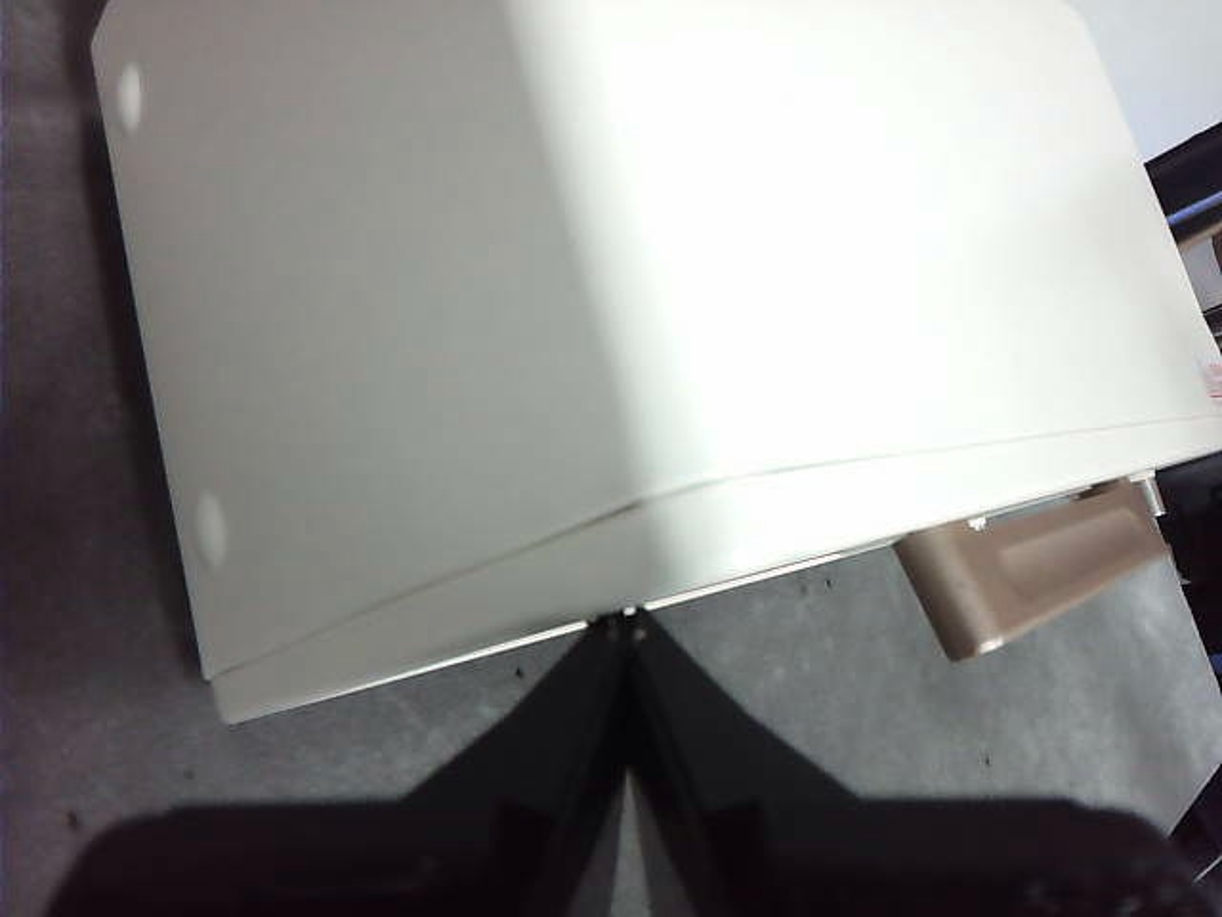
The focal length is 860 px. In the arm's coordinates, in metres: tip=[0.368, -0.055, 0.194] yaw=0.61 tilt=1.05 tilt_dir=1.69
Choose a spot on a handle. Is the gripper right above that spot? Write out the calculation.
Handle: pixel (1032, 562)
Where the gripper would land: (219, 813)
Offset right in the image ≈ 0.110 m
Offset up in the image ≈ 0.041 m
Image right, in the arm's axes = (cos(yaw), sin(yaw)) = (cos(0.61), sin(0.61)) = (0.820, 0.573)
Image up, in the arm's axes = (-sin(yaw), cos(yaw)) = (-0.573, 0.820)
Move = offset right × image right + offset up × image up = 0.110 × (0.820, 0.573) + 0.041 × (-0.573, 0.820) = (0.067, 0.097) m
Goal = tip + move = (0.368, -0.055) + (0.067, 0.097) = (0.435, 0.042) m
Distance to move = √(0.067² + 0.097²) = 0.118 m
Lined up (within 0.02 m)? 0.118 ≥ 0.02, so no
